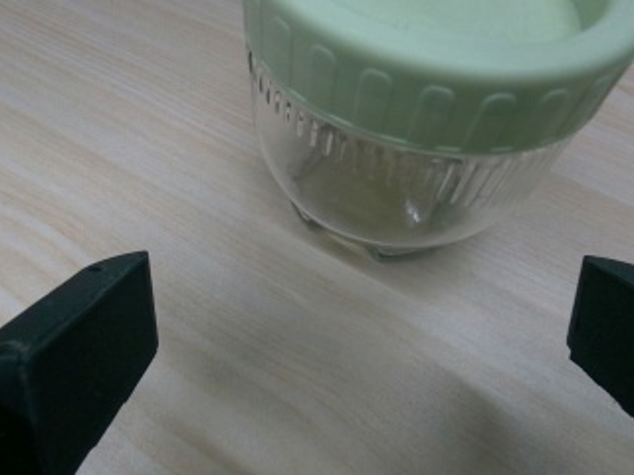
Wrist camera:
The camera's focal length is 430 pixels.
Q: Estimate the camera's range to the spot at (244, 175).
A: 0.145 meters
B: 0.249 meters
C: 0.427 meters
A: A
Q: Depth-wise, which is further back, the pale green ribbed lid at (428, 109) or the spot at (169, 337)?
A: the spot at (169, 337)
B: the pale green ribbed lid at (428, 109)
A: A
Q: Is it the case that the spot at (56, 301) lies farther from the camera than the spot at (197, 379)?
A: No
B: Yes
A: A
